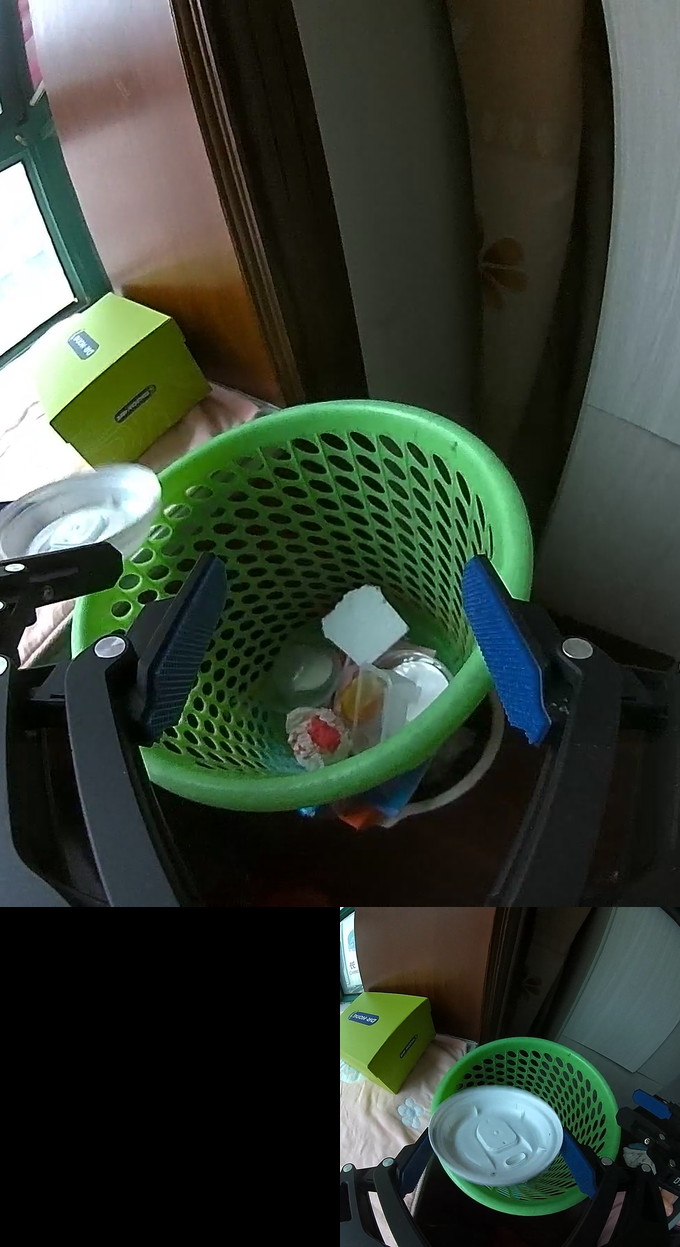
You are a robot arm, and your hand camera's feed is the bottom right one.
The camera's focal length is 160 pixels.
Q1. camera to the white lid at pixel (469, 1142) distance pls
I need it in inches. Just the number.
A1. 4.1

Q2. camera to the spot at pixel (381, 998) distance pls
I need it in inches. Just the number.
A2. 7.6

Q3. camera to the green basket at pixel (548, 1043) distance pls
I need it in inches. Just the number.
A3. 11.0

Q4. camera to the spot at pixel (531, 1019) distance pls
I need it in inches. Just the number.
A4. 23.4

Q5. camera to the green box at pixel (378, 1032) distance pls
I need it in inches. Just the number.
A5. 6.2

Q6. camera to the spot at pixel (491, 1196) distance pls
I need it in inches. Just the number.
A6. 5.2

